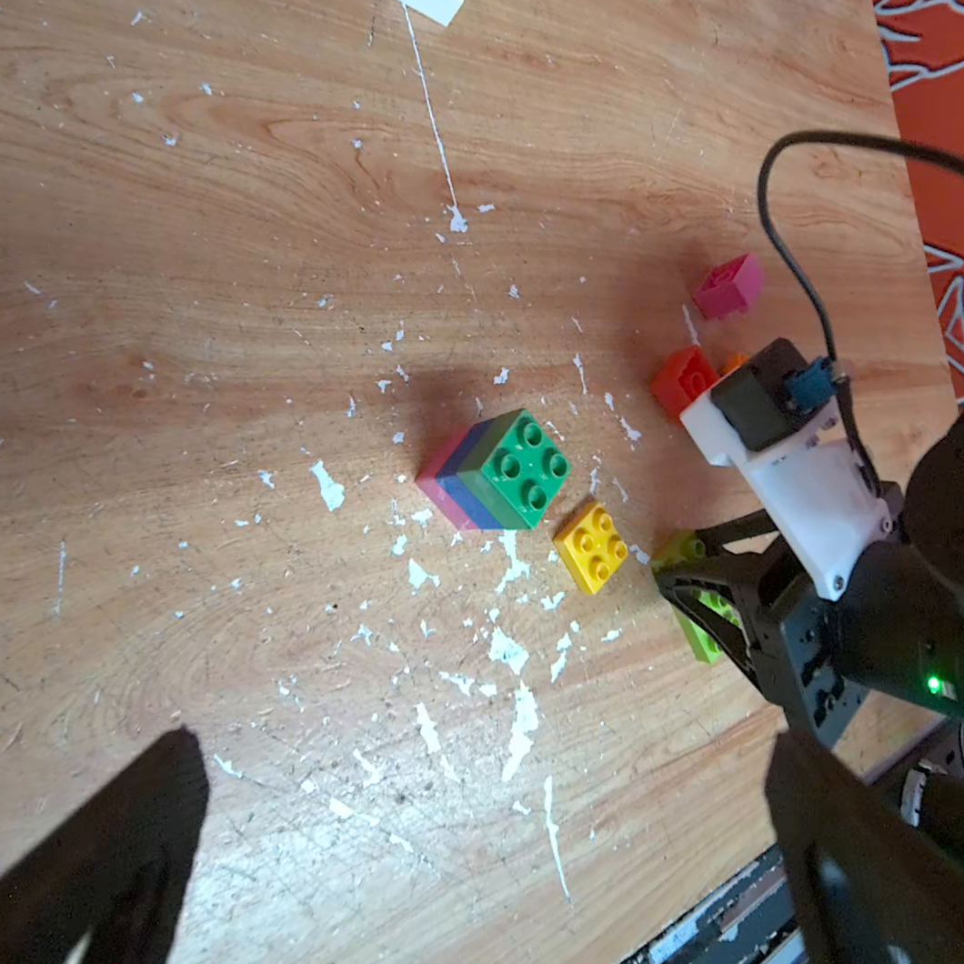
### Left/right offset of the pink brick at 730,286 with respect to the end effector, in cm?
right 15.2 centimeters

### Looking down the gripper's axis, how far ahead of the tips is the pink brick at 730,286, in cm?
30.5 centimeters

